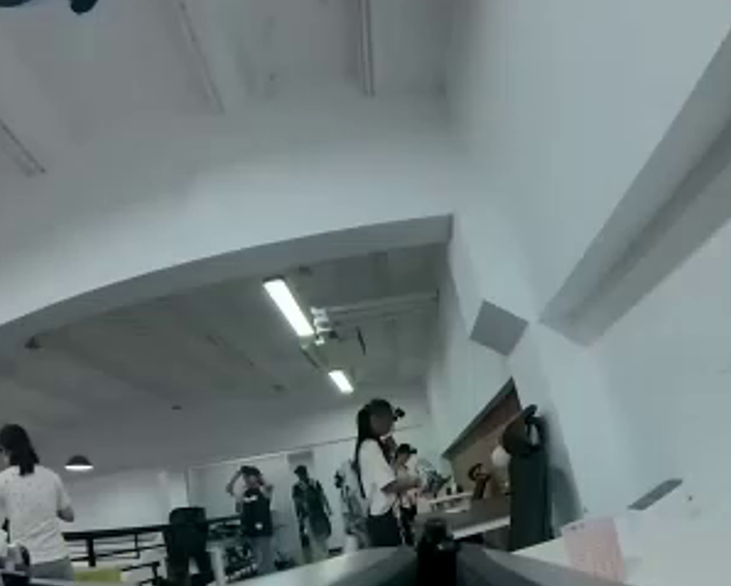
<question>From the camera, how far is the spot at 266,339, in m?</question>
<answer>Somewhere near 5.063 meters.</answer>
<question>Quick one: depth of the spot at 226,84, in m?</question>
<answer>Looks like 2.169 meters.</answer>
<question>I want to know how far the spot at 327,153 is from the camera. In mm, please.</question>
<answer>I'd say 2036 millimeters.</answer>
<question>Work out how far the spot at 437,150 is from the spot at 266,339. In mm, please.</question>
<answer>Roughly 3799 millimeters in a straight line.</answer>
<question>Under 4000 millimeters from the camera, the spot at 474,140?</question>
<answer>yes</answer>
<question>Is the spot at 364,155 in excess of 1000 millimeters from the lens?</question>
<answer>yes</answer>
